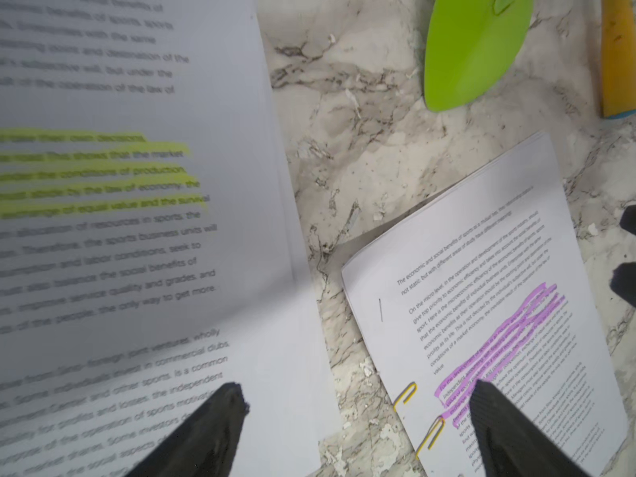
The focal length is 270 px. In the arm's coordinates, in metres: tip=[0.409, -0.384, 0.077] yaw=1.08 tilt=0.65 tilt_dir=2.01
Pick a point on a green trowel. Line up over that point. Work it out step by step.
Green trowel: at (478, 30)
Where the gripper would land: (309, 347)
Error right in the picture ≈ 0.098 m
Error up in the picture ≈ 0.174 m
Picture right, in the arm's axes = (cos(yaw), sin(yaw)) = (cos(1.08), sin(1.08)) = (0.471, 0.882)
Picture up, in the arm's axes = (-sin(yaw), cos(yaw)) = (-0.882, 0.471)
Move = error right · picture right + error up · picture up = 0.098 · (0.471, 0.882) + 0.174 · (-0.882, 0.471) = (-0.107, 0.168) m
Goal = tip + move = (0.409, -0.384) + (-0.107, 0.168) = (0.302, -0.216) m
Distance to move = √((-0.107)² + 0.168²) = 0.199 m
Lined up to begin with (within 0.02 m)? 0.199 ≥ 0.02, so no
